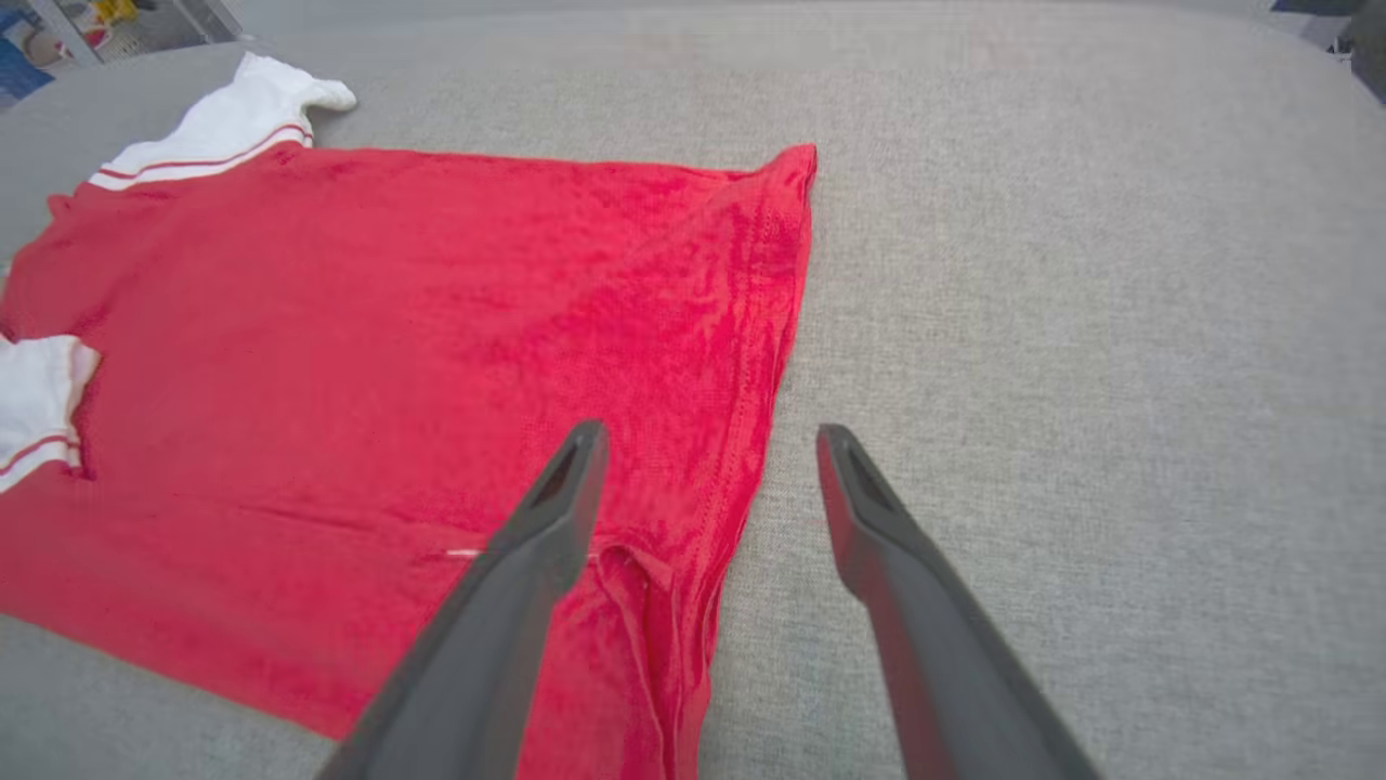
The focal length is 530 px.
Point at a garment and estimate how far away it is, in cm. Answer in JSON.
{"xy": [433, 324], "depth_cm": 22.7}
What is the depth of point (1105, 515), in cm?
16.6
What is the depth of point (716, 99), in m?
0.281
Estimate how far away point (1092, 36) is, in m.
0.284
